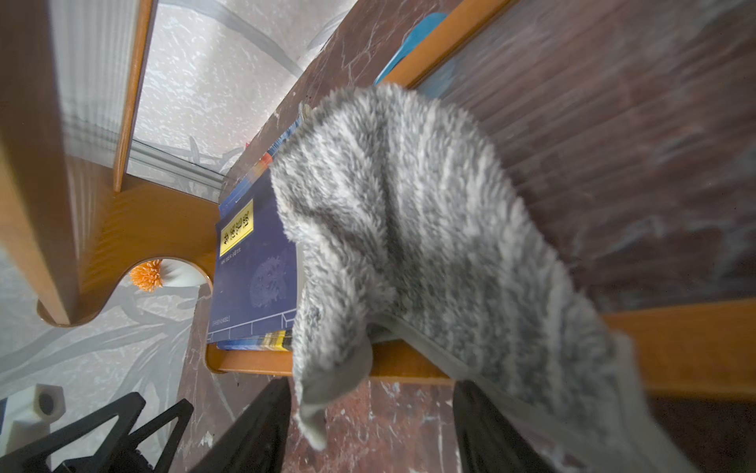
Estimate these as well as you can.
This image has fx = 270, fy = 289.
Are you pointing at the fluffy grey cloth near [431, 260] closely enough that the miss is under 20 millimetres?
No
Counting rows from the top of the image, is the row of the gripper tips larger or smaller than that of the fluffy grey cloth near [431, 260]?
The row number is larger for the gripper tips.
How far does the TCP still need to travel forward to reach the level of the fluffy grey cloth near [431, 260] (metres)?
For the fingertips to be even with the fluffy grey cloth near [431, 260], the arm must advance 0.030 metres.
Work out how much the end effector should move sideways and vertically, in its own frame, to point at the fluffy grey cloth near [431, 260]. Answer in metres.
Aligning the claw with the fluffy grey cloth near [431, 260] in the tool frame takes 0.024 metres right and 0.033 metres up.
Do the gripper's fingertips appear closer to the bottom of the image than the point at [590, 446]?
No.
